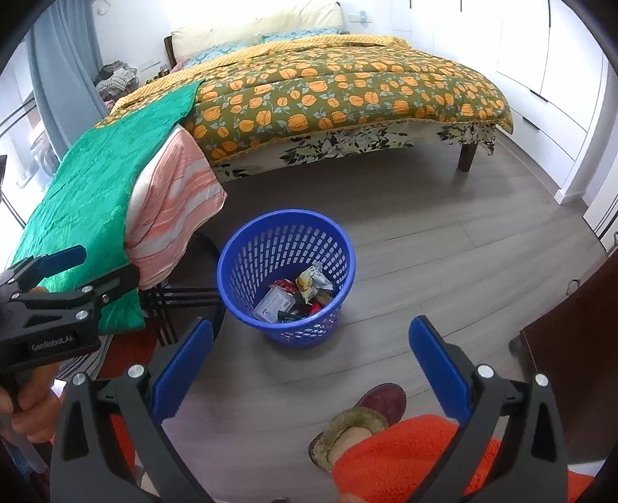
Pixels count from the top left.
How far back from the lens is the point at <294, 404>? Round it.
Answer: around 51 cm
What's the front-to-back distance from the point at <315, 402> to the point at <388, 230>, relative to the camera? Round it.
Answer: around 26 cm
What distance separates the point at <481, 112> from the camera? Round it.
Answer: around 55 cm
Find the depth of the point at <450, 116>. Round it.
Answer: around 58 cm
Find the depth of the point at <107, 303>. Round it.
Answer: around 10 cm
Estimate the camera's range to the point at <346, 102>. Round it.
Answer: around 53 cm
